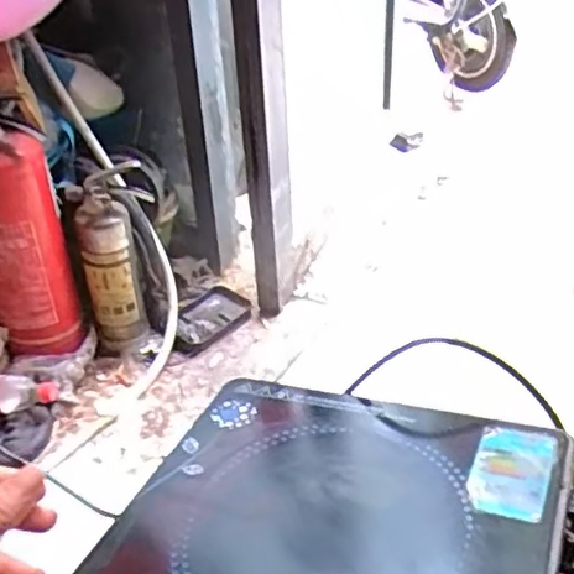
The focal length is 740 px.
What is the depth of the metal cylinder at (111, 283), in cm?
129.7
